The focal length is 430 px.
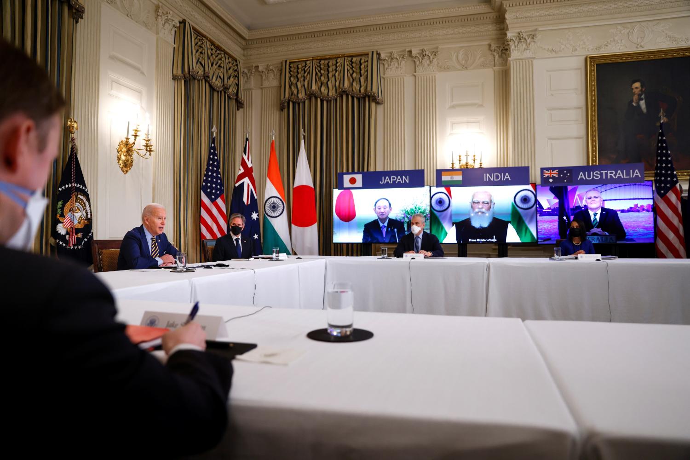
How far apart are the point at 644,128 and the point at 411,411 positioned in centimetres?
736

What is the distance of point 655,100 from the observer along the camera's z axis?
6.34 m

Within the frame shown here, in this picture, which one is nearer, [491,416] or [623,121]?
[491,416]

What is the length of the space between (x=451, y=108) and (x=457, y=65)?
2.42 ft

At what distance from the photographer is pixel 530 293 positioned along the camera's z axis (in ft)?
12.9

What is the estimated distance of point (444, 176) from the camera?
661cm

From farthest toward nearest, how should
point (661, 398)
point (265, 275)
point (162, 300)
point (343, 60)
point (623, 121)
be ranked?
point (343, 60)
point (623, 121)
point (265, 275)
point (162, 300)
point (661, 398)

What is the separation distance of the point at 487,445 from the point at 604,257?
170 inches

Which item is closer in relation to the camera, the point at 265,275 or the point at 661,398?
the point at 661,398

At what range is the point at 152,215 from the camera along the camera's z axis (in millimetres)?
3840

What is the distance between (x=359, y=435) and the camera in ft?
2.17

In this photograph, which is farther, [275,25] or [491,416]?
[275,25]

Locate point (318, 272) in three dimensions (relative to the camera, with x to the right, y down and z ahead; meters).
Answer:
(-0.27, 0.43, 4.40)

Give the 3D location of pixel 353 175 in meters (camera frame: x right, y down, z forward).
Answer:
(0.13, -0.87, 6.95)

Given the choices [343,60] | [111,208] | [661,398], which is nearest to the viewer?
[661,398]

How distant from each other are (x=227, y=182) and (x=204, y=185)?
1.13 m

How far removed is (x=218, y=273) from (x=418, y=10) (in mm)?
6213

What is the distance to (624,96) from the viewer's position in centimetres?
643

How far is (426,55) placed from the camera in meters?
7.35

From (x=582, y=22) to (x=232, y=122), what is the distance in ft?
19.2

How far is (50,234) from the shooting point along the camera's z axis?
14.2ft

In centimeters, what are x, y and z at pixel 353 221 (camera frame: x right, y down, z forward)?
(13, -13, 686)

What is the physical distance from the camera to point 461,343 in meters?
1.04
